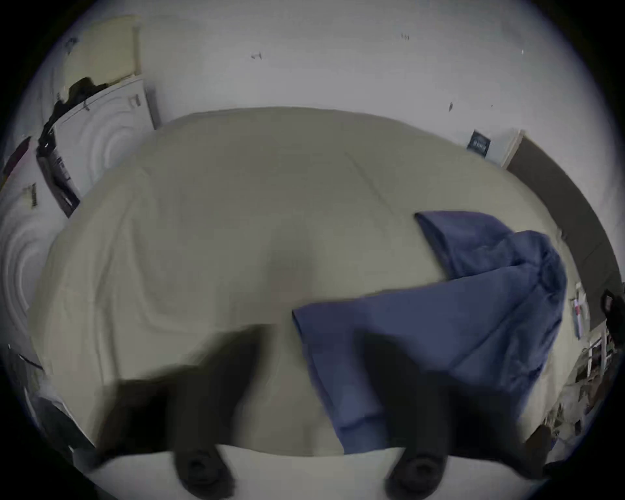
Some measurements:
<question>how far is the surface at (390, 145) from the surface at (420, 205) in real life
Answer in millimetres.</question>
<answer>245 mm</answer>
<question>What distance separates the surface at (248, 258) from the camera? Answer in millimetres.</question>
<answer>179 mm</answer>
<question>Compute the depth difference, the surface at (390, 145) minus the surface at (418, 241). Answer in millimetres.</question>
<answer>187 mm</answer>
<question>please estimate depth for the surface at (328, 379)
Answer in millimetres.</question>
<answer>119 mm</answer>
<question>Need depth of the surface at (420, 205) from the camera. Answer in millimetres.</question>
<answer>262 mm</answer>
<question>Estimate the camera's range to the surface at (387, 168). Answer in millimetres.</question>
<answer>318 mm</answer>
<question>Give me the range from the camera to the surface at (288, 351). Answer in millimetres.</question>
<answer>135 mm</answer>
